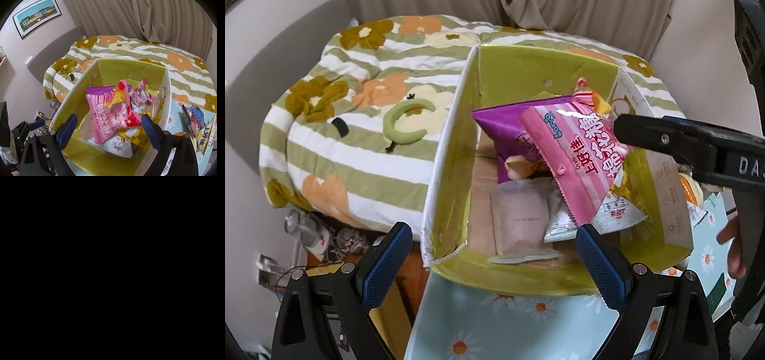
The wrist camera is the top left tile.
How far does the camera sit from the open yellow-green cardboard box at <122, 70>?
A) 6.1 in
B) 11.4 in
B) 11.4 in
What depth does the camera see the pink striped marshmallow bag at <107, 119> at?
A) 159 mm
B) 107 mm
A) 159 mm
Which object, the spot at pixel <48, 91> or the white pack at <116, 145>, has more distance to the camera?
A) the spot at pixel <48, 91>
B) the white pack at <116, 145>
A) the spot at pixel <48, 91>
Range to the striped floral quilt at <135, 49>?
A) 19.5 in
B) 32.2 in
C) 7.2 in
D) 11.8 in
B) 32.2 in
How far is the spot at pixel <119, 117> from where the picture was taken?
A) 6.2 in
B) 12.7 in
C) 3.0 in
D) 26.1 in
A) 6.2 in
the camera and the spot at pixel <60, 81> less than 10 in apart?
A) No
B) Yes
A) No
